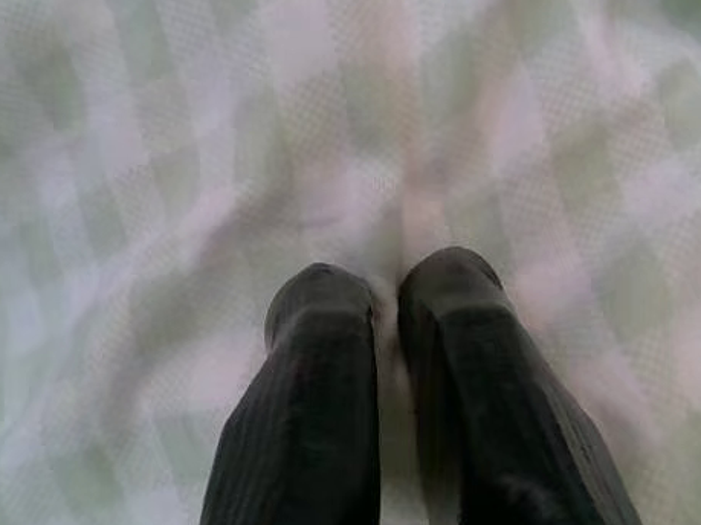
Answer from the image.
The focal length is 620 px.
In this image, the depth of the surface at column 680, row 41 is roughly 10 centimetres.
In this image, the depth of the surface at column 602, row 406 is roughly 9 centimetres.
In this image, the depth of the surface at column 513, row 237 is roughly 10 centimetres.
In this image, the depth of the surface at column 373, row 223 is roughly 10 centimetres.
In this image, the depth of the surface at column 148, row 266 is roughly 10 centimetres.
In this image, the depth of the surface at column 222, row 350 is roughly 10 centimetres.
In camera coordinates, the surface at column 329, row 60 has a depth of 9 centimetres.
